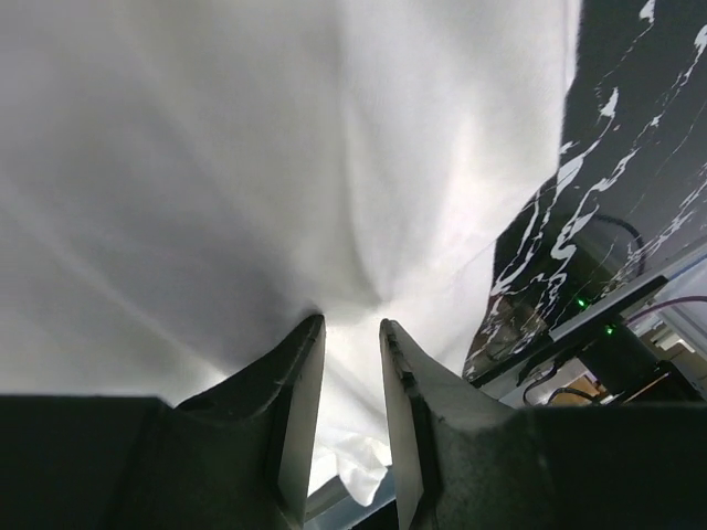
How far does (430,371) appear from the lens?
9.3cm

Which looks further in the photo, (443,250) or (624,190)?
(624,190)

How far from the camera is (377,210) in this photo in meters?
0.117

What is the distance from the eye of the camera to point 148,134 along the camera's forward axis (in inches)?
2.97

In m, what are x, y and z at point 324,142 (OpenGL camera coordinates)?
(-0.007, 0.028, -0.095)

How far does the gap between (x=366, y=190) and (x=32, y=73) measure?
0.230ft

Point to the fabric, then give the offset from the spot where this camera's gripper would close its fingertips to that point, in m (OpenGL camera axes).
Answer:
(277, 145), offset (-0.014, 0.045, 0.059)

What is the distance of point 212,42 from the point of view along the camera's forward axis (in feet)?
0.229

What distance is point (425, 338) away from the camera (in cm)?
19.6

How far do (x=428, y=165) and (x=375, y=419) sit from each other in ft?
0.544

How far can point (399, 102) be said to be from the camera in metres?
0.095

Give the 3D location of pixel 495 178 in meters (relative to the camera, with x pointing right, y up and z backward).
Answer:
(0.042, 0.027, -0.127)

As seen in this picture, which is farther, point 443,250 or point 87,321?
point 443,250

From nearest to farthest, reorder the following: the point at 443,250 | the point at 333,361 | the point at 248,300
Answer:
the point at 248,300
the point at 443,250
the point at 333,361

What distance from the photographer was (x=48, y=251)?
0.266 ft

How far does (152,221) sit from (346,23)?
0.178 ft

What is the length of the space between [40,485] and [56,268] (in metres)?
0.068

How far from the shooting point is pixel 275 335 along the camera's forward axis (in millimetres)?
137
